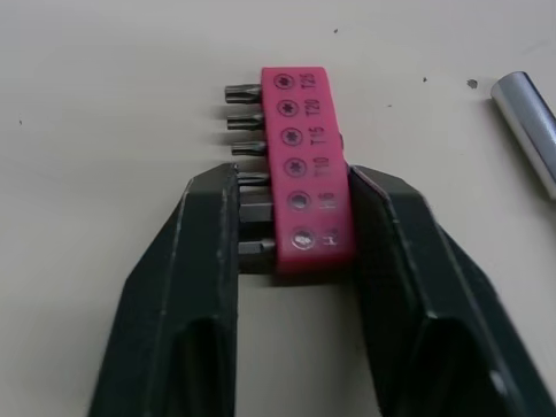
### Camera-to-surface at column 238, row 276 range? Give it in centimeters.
9.0 centimetres

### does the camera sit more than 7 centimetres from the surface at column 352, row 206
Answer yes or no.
Yes

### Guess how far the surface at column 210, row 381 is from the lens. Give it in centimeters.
6.4 centimetres

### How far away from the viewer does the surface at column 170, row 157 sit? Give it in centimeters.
10.2 centimetres

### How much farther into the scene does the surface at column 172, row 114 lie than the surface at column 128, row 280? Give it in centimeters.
4.4 centimetres

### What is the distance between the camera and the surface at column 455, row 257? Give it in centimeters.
6.5 centimetres

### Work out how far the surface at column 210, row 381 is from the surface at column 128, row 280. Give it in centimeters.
1.9 centimetres

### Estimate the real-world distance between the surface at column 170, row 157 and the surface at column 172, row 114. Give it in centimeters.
1.3 centimetres

